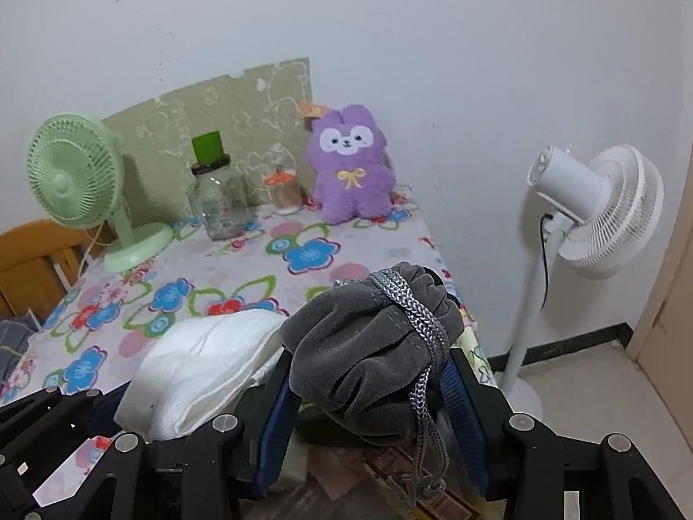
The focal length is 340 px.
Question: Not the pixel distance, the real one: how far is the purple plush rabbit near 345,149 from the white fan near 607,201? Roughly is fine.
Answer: 49 cm

